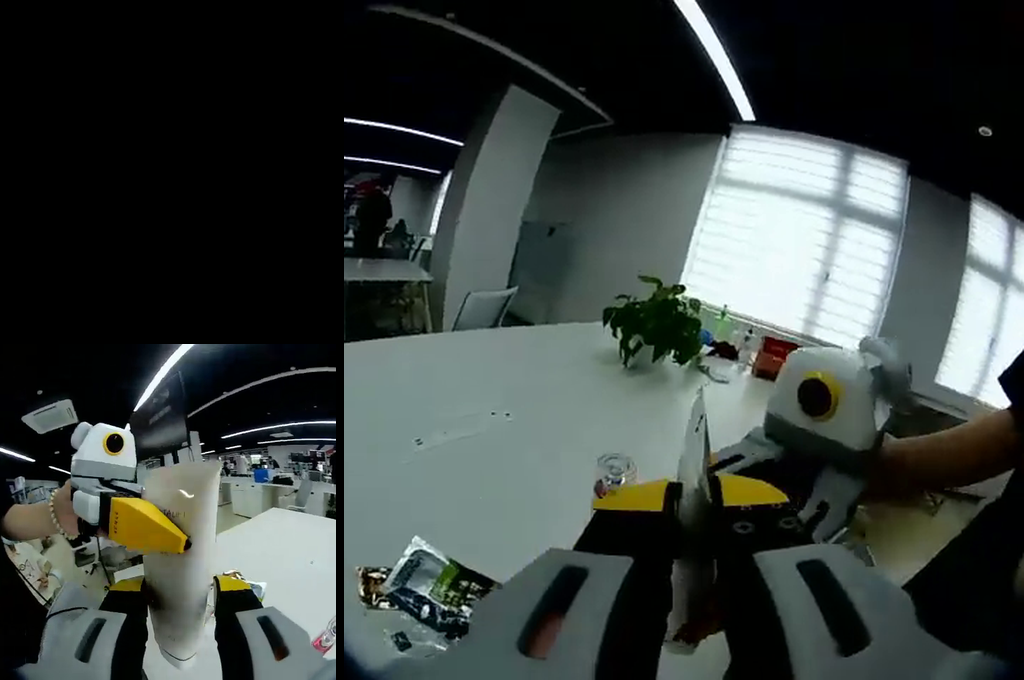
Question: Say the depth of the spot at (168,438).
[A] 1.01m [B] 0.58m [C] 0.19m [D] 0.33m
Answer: B

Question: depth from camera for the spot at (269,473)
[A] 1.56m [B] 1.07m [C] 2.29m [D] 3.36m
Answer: C

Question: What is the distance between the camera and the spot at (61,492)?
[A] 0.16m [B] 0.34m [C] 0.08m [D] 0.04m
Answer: A

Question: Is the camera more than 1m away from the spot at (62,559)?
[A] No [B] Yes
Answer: B

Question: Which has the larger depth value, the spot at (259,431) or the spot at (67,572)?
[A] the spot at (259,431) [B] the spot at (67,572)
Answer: A

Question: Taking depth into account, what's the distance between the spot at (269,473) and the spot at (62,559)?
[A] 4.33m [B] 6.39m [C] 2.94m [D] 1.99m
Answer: A

